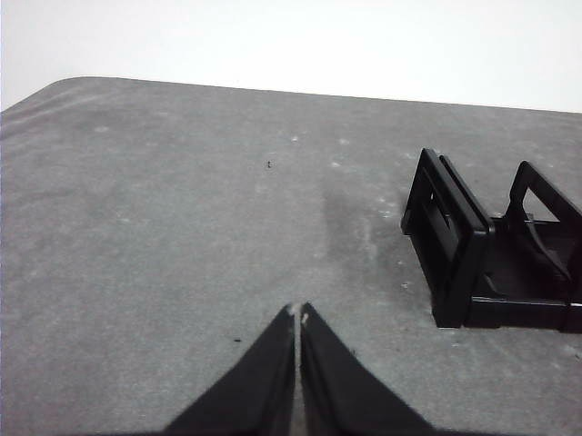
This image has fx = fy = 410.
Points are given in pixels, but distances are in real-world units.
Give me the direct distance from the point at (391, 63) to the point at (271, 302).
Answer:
distance from the point at (391, 63) to the point at (271, 302) is roughly 50.8cm
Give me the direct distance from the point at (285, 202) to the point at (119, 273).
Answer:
distance from the point at (285, 202) to the point at (119, 273) is roughly 16.2cm
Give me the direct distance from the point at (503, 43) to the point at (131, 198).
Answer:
distance from the point at (503, 43) to the point at (131, 198) is roughly 58.8cm
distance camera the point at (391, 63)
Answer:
From the viewpoint of this photo, the point at (391, 63) is 65.6cm away.
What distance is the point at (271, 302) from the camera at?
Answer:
The scene depth at the point at (271, 302) is 28.5cm.
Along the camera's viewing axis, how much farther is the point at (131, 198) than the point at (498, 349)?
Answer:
With the point at (498, 349) set to zero depth, the point at (131, 198) sits at 11.8cm.
